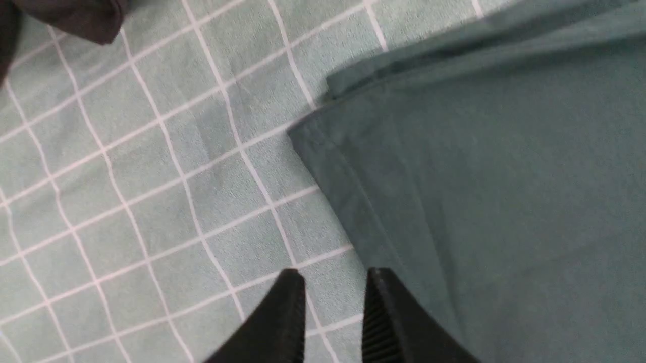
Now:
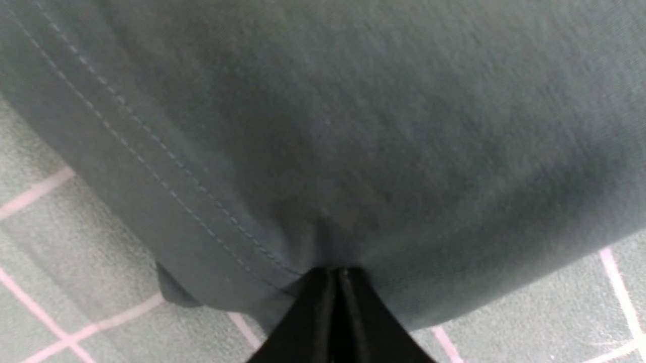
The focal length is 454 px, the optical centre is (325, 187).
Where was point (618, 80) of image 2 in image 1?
out of view
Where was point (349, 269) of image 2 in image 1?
on the gripper
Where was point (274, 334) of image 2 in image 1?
on the gripper
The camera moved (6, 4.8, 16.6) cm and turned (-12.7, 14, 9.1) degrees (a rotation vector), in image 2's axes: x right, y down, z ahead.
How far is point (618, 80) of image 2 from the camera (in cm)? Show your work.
Same point in image 1: out of view, so can't triangulate
Depth by eye ~ 9.7 cm
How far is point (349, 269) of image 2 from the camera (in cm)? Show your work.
Same point in image 1: it moves with the camera, so can't triangulate
Depth by eye ~ 11.3 cm
